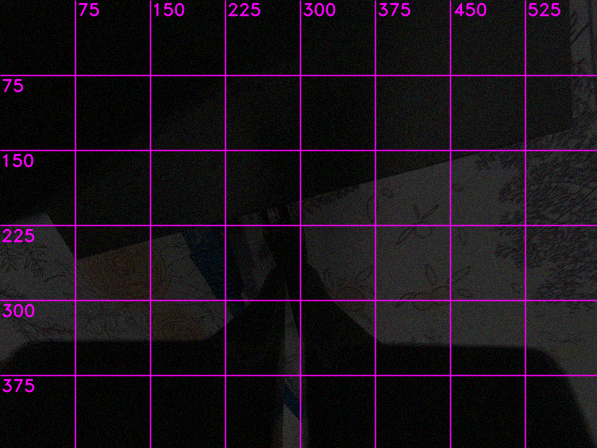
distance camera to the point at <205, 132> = 11 cm
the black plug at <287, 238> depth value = 14 cm
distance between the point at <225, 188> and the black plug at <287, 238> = 3 cm
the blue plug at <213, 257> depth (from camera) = 14 cm
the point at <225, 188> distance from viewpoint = 11 cm
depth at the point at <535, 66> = 9 cm
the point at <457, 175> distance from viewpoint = 13 cm
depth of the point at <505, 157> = 13 cm
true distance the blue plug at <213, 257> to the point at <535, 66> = 11 cm
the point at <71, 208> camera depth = 12 cm
